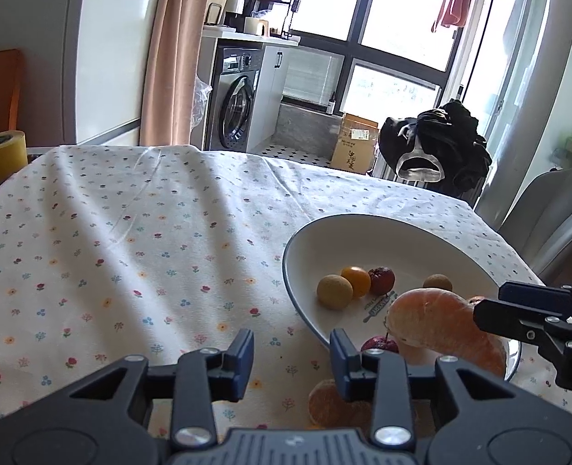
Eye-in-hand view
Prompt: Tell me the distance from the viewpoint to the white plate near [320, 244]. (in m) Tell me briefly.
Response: I'd estimate 0.291 metres.

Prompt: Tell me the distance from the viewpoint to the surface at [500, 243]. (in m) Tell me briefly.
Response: I'd estimate 0.453 metres.

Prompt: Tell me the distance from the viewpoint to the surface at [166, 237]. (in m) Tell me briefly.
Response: I'd estimate 0.302 metres.

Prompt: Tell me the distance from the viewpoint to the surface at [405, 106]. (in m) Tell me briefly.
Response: I'd estimate 2.617 metres.

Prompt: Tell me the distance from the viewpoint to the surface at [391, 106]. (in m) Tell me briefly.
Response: I'd estimate 2.658 metres.

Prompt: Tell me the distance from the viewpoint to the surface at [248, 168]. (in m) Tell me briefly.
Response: I'd estimate 0.478 metres.

